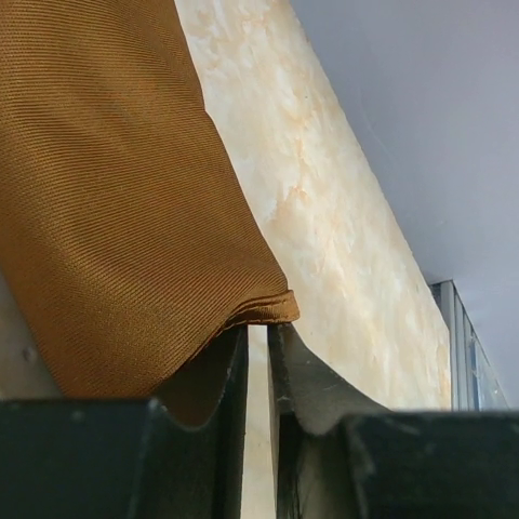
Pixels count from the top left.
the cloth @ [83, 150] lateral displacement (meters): left by 0.040
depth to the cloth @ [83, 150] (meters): 0.108
